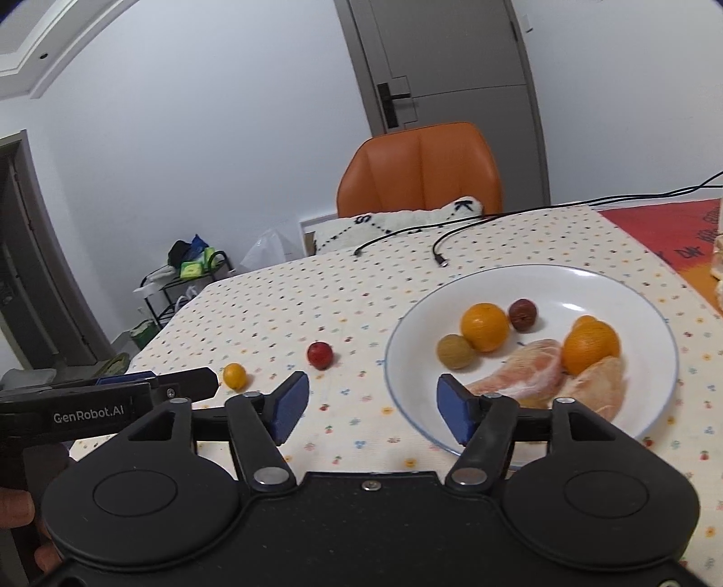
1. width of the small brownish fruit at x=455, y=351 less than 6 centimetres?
yep
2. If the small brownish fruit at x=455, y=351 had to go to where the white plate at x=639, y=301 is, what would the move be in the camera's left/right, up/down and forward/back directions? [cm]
right by 14.5 centimetres, up by 3.6 centimetres and back by 3.9 centimetres
